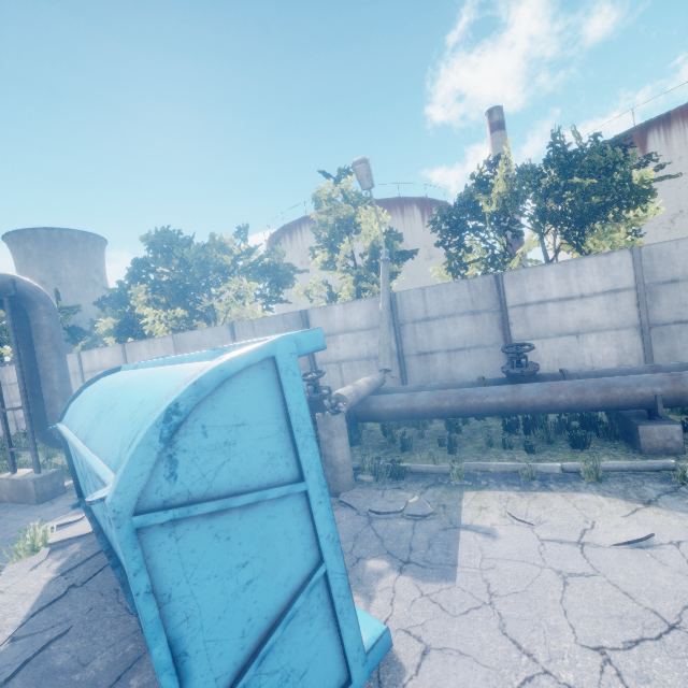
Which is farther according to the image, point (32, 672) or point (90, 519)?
point (90, 519)

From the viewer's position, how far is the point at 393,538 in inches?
179

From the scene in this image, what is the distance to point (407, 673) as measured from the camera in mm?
2766

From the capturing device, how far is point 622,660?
2617 mm

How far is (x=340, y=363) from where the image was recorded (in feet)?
35.9

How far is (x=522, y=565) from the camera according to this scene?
3725mm

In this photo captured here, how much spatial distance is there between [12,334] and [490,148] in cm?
7339

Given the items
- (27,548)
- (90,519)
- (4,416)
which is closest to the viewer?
(90,519)

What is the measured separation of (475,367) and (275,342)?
26.9 ft

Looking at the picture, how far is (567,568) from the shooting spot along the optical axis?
11.8ft

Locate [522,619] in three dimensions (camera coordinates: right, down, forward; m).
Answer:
(1.61, 2.47, 3.09)

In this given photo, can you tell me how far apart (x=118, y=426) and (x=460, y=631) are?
352 cm

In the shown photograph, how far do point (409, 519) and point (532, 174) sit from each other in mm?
12582

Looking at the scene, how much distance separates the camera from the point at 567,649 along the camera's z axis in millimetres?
2762

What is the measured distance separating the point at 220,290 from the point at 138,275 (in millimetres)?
3362

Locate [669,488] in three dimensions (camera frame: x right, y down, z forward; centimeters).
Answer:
(447, 199, 473)

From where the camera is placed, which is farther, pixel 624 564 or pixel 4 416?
pixel 4 416

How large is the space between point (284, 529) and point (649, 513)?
4.68 meters

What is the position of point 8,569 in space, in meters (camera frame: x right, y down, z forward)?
(-5.07, 3.40, 5.20)

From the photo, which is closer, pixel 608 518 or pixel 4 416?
pixel 608 518

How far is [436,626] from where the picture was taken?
3.15m

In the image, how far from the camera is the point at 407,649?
9.73 feet

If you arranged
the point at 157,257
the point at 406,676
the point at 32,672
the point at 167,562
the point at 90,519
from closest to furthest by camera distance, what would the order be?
the point at 167,562 → the point at 406,676 → the point at 32,672 → the point at 90,519 → the point at 157,257
